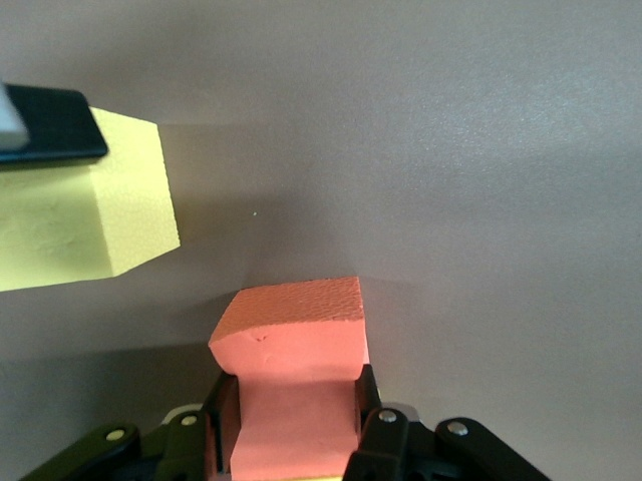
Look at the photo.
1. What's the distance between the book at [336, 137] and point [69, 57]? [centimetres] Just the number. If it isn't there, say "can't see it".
can't see it
2. Point to the orange block, then give the depth in centimetres. If it isn't there, say "can't see it".
[291, 346], 13.6 cm
